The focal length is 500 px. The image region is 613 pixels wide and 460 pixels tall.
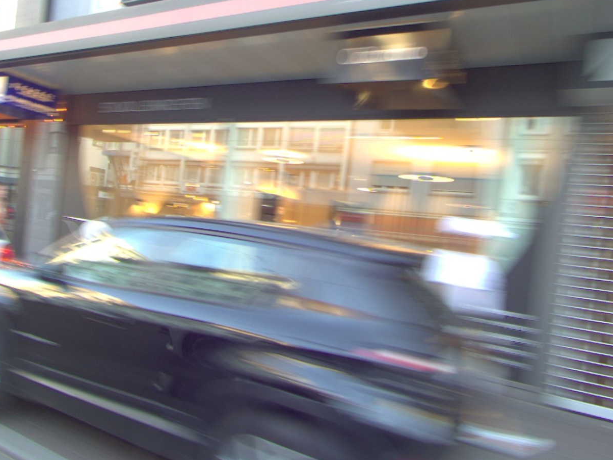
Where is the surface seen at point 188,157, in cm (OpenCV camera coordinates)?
(-301, -176, 1265)

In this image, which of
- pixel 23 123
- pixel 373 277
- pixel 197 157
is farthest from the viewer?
pixel 197 157

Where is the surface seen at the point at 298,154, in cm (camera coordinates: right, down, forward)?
(-18, -146, 1027)

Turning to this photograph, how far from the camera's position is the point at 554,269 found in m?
5.38

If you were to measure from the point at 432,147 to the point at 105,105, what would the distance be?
5.65 m

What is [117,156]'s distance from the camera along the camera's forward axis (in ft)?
34.7

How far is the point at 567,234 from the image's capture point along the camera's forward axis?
17.6ft

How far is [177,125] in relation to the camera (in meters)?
8.03

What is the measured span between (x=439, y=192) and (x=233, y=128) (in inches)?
212

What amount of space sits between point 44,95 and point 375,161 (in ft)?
20.4

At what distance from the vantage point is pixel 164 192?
11.8m

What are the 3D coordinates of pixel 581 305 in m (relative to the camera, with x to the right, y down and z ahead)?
(3.20, 0.85, 6.09)

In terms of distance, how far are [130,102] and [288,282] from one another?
23.5 ft

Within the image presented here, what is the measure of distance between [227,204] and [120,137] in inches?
168

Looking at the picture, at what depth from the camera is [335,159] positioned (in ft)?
34.1

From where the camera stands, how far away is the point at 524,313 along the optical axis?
5.48m

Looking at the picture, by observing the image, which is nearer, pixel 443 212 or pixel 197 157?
pixel 443 212

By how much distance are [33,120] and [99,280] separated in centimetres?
720

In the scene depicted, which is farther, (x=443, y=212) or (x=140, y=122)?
(x=443, y=212)

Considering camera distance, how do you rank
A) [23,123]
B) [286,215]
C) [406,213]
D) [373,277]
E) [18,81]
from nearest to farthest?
1. [373,277]
2. [18,81]
3. [23,123]
4. [406,213]
5. [286,215]

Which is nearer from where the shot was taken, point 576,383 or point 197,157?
point 576,383

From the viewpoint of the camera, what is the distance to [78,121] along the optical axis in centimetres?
910

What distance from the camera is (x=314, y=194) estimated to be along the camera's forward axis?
18638 millimetres
